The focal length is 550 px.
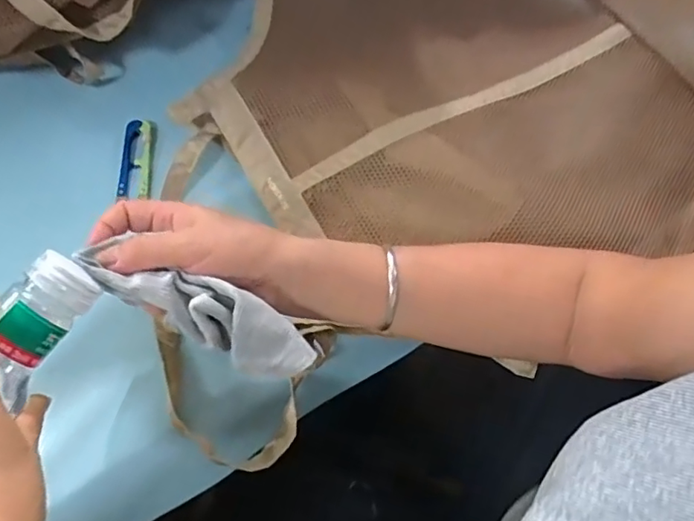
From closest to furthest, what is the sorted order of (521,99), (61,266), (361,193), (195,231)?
1. (61,266)
2. (195,231)
3. (361,193)
4. (521,99)

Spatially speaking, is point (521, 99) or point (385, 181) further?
point (521, 99)

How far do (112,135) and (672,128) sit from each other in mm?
507

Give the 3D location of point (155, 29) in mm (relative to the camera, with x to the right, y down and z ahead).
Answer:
(-197, -237, 564)

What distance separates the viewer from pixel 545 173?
485 mm

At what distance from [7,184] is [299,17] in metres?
0.309

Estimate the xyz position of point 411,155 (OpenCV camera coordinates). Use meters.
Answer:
(0.055, -0.088, 0.465)

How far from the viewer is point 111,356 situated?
40.8cm

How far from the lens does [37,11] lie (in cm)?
44.0

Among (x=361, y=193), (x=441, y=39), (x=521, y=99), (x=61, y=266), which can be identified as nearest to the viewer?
(x=61, y=266)

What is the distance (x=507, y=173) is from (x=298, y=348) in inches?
10.05

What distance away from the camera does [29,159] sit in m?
0.503

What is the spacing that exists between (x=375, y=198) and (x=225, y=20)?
27.2cm

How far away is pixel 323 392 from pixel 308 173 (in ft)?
0.629

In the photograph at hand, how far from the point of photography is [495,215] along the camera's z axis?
18.11 inches

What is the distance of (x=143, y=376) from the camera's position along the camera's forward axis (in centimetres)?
41.5

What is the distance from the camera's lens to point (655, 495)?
0.241 meters

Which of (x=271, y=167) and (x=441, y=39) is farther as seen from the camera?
(x=441, y=39)

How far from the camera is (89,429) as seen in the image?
0.384 m

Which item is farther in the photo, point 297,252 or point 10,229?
point 10,229

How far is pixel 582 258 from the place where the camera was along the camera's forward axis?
381 millimetres

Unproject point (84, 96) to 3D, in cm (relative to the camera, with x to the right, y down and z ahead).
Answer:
(-25.3, -15.8, 53.0)

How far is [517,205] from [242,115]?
24.9 cm
